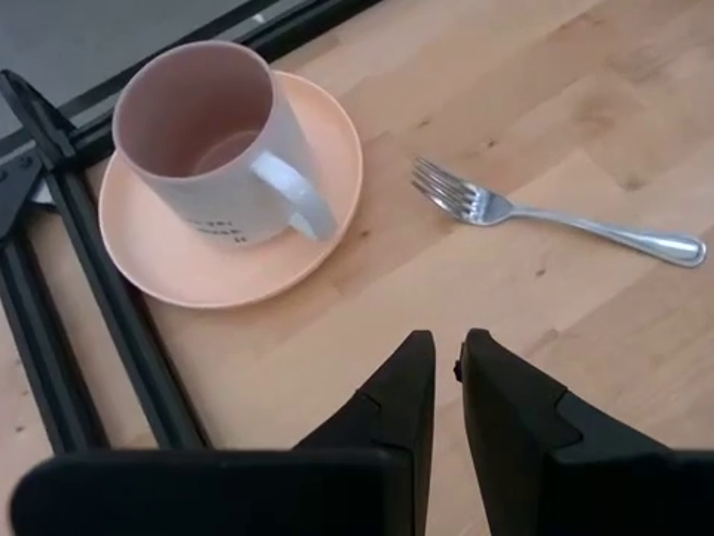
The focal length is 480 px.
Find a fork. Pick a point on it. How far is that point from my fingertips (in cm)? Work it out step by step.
Where the fingertips would meet: at (442, 357), depth ~ 11.0 cm
Fork: at (558, 221), depth ~ 31.5 cm
Ahead = object depth - fingertip depth = 31.5 - 11.0 = 20.5 cm
Right of the fingertips ~ 9.5 cm
Down from the fingertips ~ -5.3 cm
Distance = sqrt(ahead**2 + right**2 + down**2) = sqrt(20.5**2 + 9.5**2 + (-5.3)**2) = 23.2 cm
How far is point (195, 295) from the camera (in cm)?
31.0
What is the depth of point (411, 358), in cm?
9.0
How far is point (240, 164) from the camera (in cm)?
25.0
